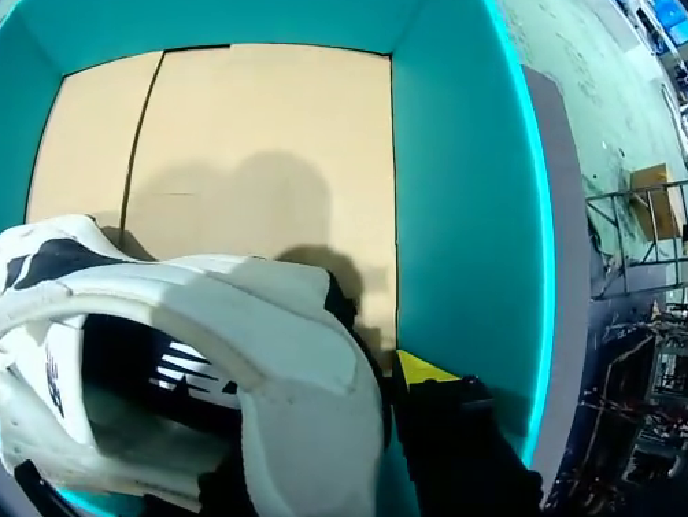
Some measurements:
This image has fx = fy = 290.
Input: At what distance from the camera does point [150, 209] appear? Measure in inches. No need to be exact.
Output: 7 inches
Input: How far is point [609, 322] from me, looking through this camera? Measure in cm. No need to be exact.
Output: 129 centimetres
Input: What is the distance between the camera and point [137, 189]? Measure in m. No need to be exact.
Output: 0.17 metres
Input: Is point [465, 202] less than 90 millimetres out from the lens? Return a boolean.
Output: false
